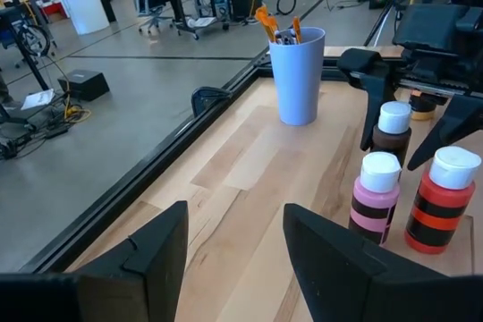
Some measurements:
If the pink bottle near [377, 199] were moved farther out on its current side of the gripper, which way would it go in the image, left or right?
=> right
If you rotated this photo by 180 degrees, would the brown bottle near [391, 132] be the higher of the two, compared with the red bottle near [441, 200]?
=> no
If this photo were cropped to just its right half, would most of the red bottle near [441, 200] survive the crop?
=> yes
